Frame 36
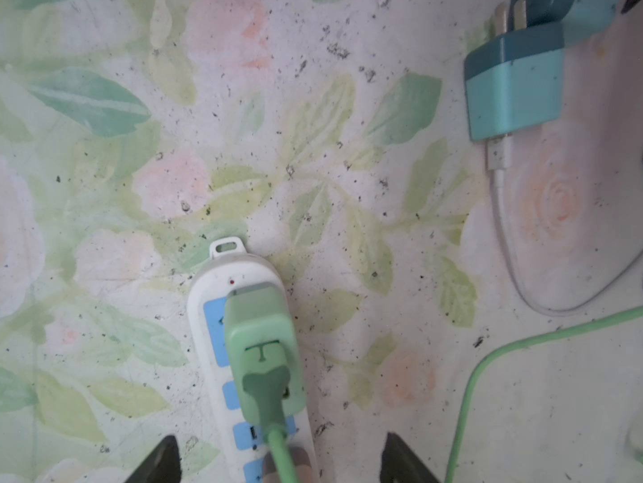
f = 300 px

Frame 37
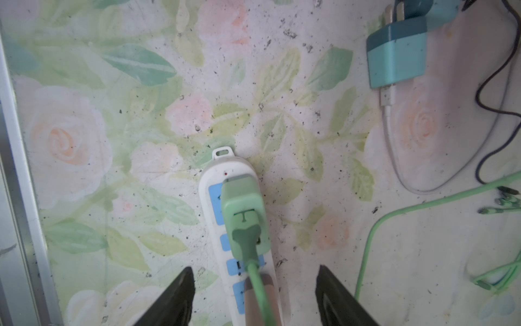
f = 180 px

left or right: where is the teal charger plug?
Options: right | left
right
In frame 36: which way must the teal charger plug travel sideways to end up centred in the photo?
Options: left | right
left
